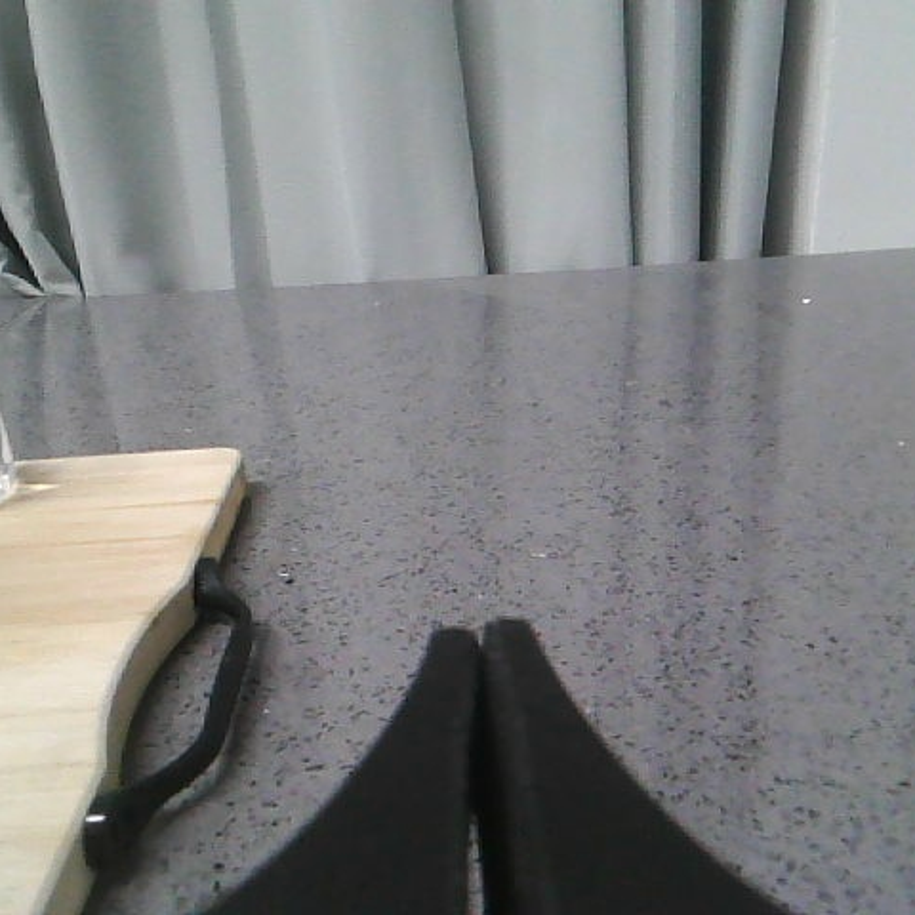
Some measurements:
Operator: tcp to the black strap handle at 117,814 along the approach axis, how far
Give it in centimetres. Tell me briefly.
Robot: The approach-axis offset between the TCP and the black strap handle at 117,814 is 6.1 cm.
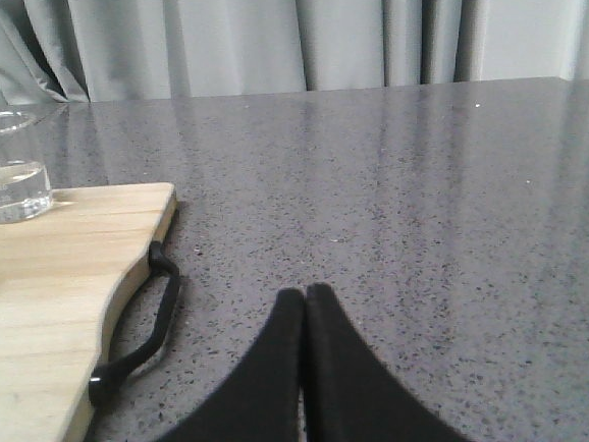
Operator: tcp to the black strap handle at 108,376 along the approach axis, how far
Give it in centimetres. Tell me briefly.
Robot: The approach-axis offset between the TCP and the black strap handle at 108,376 is 6.3 cm.
